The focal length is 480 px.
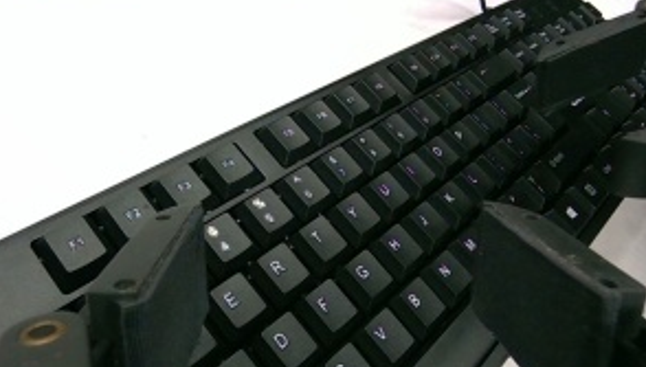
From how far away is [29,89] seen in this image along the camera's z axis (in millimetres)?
185

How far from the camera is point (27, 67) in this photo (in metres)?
0.190

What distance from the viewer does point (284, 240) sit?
0.165 metres

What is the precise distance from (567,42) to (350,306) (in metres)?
0.121

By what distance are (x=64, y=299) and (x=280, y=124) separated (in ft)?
0.319

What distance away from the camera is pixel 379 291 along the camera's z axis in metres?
0.161

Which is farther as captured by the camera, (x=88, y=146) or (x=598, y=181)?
(x=598, y=181)

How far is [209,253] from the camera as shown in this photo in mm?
148

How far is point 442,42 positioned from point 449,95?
4.0cm

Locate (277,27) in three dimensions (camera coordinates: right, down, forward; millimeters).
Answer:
(-24, -83, 257)

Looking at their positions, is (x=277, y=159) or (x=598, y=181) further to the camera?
(x=598, y=181)

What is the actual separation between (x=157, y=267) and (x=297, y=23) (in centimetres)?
21.5

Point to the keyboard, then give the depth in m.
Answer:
(354, 212), 0.175 m

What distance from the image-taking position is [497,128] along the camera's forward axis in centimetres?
23.3

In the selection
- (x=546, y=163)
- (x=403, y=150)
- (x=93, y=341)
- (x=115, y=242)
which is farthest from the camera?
(x=546, y=163)

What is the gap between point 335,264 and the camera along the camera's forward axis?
0.163 metres

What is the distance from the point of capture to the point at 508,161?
223mm

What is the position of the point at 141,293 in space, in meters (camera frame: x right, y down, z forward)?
(-0.027, 0.016, 0.069)
